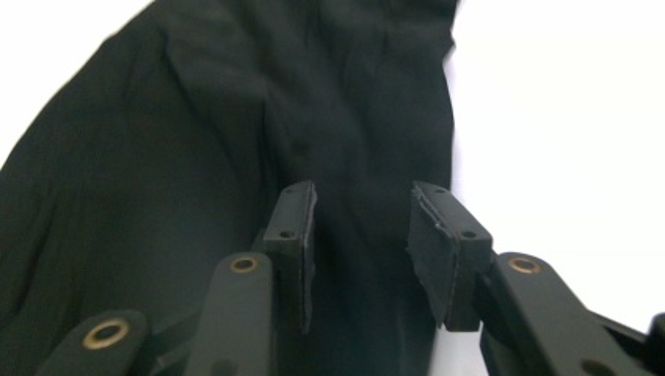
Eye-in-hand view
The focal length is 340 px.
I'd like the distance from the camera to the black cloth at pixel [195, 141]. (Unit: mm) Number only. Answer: 178
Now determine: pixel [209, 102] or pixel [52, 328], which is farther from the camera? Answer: pixel [209, 102]
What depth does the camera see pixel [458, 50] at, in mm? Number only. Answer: 221
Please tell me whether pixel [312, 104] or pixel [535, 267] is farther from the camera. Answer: pixel [312, 104]
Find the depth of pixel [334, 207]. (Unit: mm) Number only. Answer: 162
